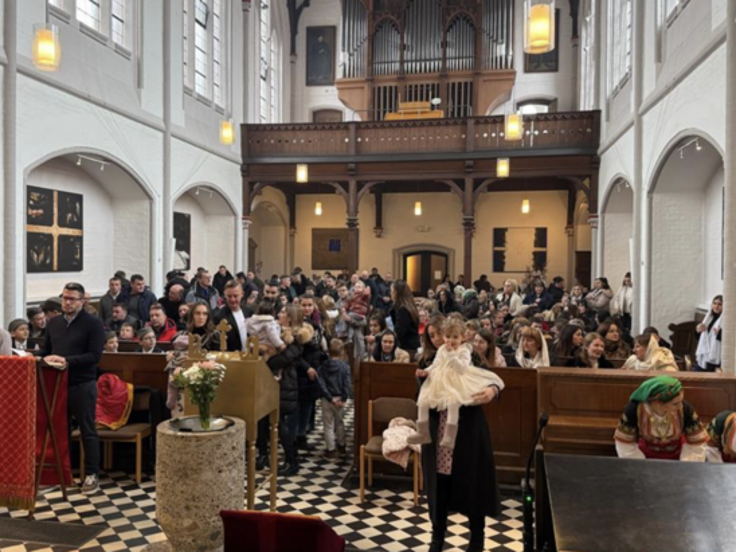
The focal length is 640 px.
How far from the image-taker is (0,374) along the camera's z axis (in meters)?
4.61

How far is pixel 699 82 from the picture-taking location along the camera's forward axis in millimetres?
8554

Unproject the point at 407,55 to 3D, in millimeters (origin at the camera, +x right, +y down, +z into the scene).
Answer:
(1167, -6548, 19186)

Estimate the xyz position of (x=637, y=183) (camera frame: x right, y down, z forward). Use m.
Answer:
(4.66, -1.61, 11.36)

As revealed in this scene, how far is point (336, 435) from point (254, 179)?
447 inches

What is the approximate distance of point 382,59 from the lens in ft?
63.3

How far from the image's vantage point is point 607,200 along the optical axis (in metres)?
14.6

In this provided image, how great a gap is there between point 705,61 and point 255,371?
7251mm

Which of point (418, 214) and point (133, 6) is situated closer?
point (133, 6)

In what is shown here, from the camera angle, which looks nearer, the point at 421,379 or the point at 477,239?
the point at 421,379

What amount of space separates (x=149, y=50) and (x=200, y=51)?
99.7 inches

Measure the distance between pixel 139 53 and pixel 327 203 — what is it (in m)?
10.0

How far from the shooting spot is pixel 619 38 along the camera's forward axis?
13444 millimetres

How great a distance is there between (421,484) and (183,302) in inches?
192

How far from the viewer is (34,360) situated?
4.59 meters

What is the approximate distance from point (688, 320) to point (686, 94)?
4.01 meters

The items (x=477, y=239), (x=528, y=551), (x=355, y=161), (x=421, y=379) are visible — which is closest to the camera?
(x=528, y=551)

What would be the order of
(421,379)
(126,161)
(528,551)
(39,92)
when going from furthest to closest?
(126,161), (39,92), (421,379), (528,551)

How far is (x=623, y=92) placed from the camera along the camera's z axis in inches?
506

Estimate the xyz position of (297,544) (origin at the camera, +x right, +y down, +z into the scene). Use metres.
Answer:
(-0.26, 0.99, 2.37)

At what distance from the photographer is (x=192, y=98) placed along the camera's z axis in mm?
14144

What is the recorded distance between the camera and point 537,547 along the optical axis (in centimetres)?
331

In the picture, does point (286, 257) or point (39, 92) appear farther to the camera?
point (286, 257)
